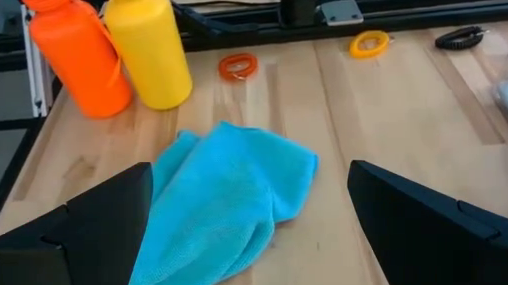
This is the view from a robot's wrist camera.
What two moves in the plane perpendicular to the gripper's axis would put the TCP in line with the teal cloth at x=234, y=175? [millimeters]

left: 5 millimeters and down: 94 millimeters

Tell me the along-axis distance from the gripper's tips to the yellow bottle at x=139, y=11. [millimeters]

approximately 248 millimeters

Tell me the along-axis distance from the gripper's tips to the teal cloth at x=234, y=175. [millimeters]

approximately 168 millimeters

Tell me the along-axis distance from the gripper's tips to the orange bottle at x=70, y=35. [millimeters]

approximately 249 millimeters

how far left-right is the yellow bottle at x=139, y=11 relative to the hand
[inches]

left: 3.9 inches

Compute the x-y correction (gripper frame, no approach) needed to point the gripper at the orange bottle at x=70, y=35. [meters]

left: 0.173 meters and up: 0.024 meters

